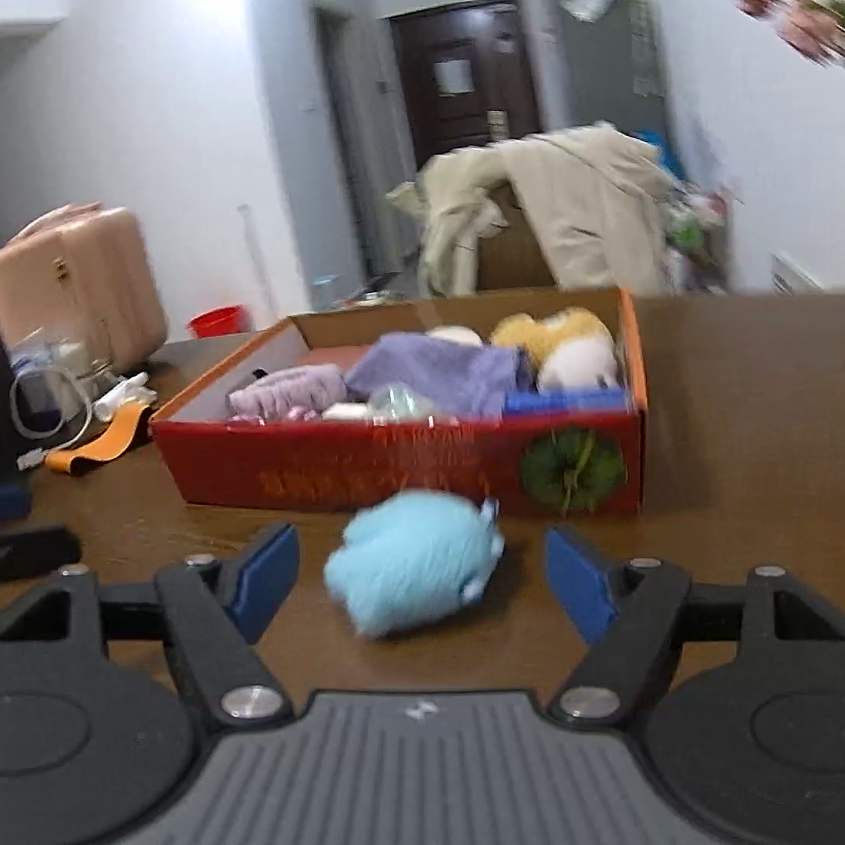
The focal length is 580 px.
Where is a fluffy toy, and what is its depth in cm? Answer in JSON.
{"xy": [415, 572], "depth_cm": 26.0}
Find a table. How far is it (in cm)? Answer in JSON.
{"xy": [809, 537], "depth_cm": 25.5}
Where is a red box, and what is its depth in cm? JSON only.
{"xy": [407, 468], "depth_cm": 32.6}
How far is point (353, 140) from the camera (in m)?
3.706
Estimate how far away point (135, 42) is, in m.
2.462
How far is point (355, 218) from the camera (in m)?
3.721
